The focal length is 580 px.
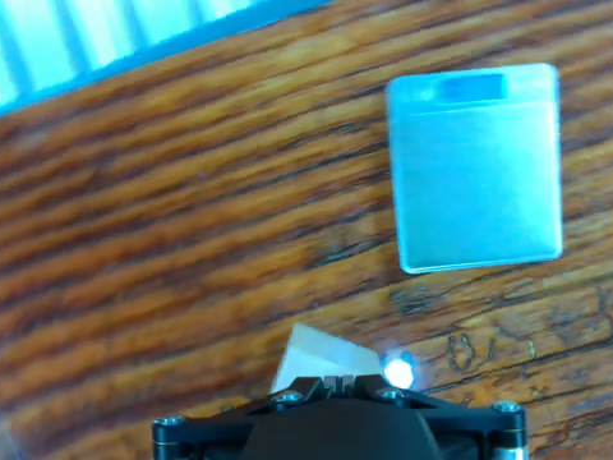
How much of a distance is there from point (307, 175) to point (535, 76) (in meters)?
0.159

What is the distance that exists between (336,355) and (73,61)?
0.821 feet

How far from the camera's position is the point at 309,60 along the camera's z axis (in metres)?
0.376

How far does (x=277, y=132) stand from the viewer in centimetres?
38.1

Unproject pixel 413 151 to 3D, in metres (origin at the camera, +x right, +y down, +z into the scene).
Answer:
(0.068, -0.050, 0.367)

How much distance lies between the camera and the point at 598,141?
374 millimetres

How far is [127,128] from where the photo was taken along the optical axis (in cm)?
38.3

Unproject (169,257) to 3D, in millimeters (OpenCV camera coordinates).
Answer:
(-91, 18, 389)

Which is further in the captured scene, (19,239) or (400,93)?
(19,239)

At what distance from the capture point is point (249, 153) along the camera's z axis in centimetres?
38.2

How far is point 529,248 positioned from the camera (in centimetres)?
36.8

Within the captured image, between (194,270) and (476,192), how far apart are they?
0.193 metres

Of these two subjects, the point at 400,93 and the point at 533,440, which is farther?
the point at 533,440

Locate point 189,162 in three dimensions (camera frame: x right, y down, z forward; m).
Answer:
(-0.076, -0.044, 0.384)

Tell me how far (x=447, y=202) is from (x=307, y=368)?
0.138 meters

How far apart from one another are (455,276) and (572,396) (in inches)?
4.68

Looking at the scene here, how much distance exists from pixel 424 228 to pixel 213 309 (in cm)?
15.1

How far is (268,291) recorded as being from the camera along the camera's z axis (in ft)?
1.277

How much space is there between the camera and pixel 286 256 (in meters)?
0.387

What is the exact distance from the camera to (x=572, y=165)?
0.376 m
